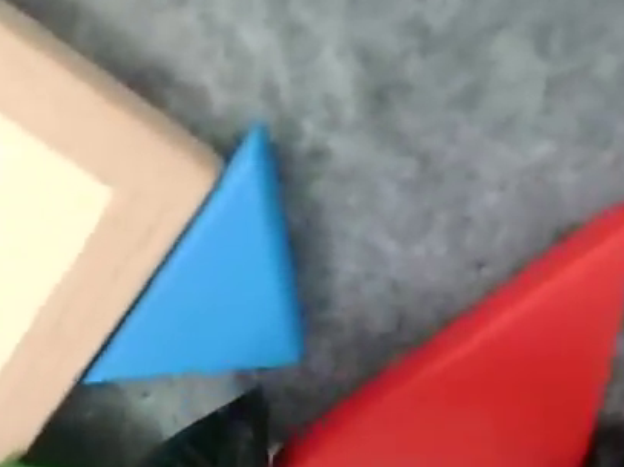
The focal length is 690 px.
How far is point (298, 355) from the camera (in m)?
0.108
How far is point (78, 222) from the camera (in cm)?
9.7
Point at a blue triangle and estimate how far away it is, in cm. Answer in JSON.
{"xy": [213, 300], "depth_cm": 10.3}
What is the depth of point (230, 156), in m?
0.098
